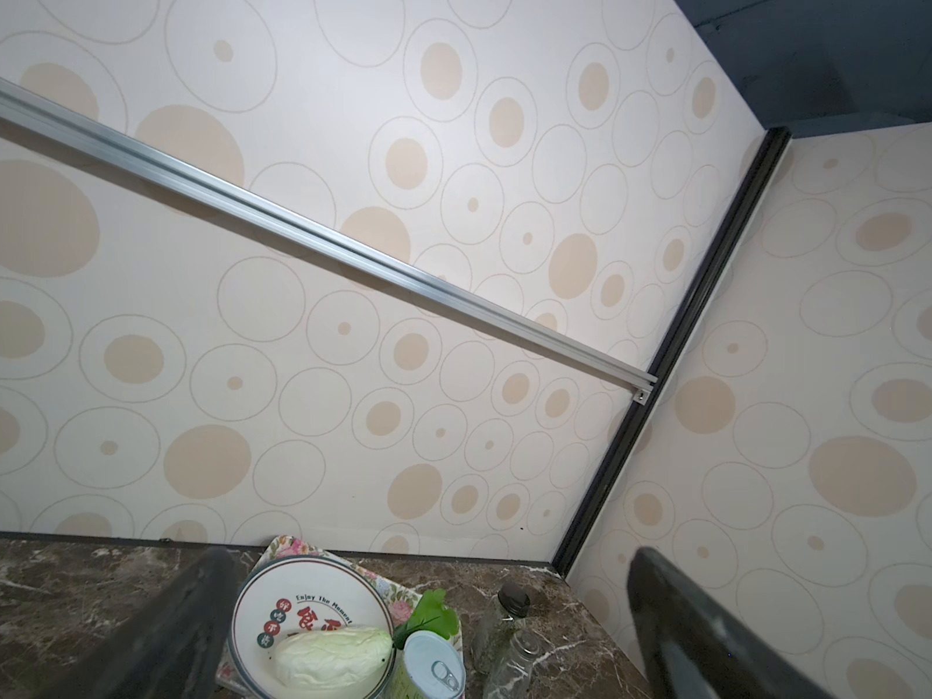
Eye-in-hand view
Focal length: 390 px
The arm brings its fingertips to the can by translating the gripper 0.6 cm right, 38.8 cm down and 16.5 cm forward.
